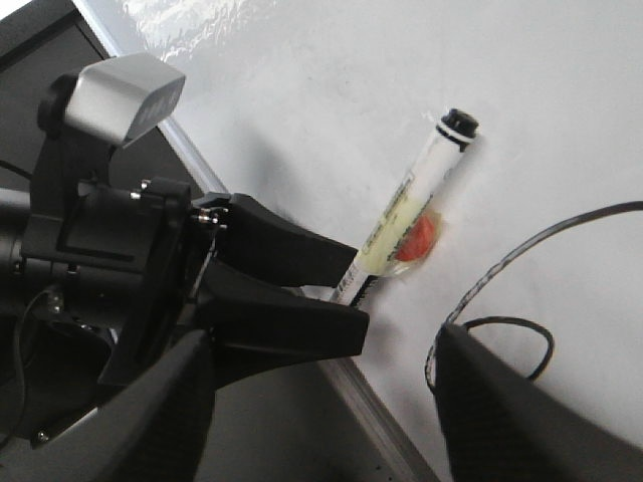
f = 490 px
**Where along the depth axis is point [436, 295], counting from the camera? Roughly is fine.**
0.23m

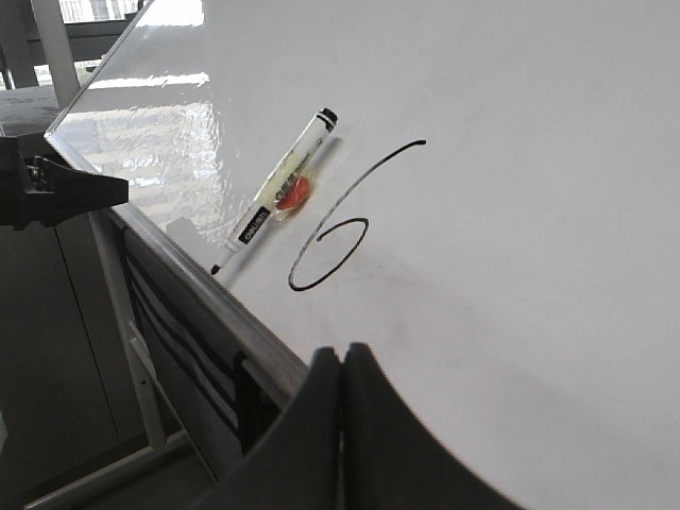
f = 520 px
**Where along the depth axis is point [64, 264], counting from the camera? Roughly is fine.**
1.06m

